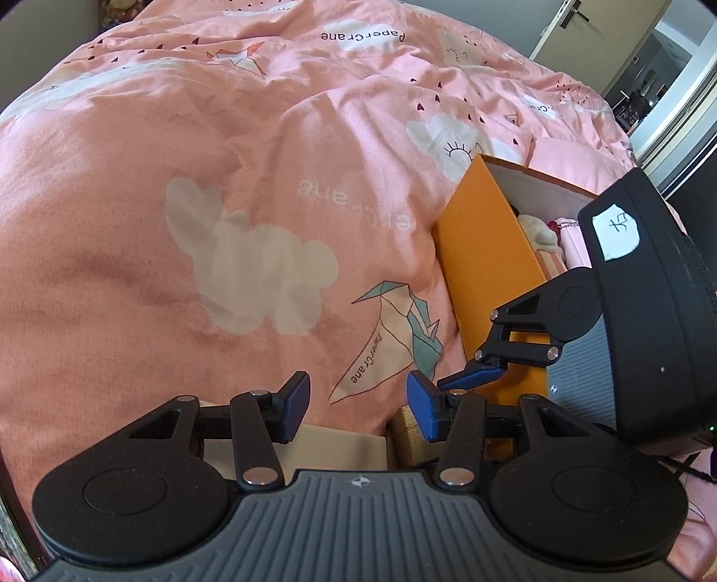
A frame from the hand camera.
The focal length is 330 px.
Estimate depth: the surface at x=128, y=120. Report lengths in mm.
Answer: ~164mm.
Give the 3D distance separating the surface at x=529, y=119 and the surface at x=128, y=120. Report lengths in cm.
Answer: ~74cm.
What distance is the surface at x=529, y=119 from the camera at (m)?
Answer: ~0.60m.
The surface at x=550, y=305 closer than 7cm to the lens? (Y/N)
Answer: N.
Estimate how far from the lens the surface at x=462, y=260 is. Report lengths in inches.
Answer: ~12in.
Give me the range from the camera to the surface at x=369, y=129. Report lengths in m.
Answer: ~0.36m.
